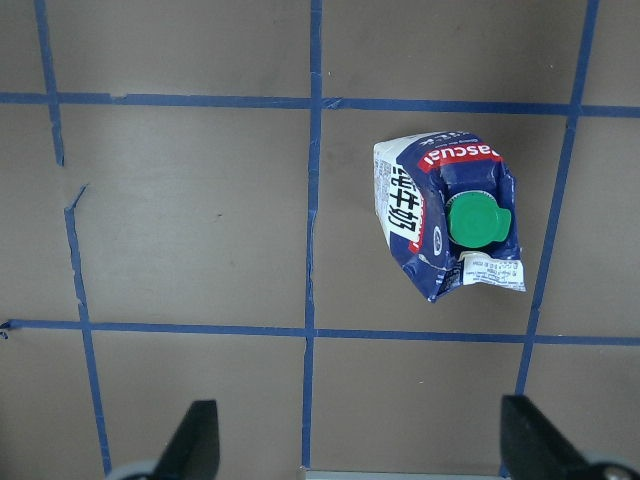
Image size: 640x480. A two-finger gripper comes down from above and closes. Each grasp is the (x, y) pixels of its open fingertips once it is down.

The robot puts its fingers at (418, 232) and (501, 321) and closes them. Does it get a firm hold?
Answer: No

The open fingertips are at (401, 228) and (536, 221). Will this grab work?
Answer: Yes

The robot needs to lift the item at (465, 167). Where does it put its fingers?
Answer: [[394, 263], [531, 255]]

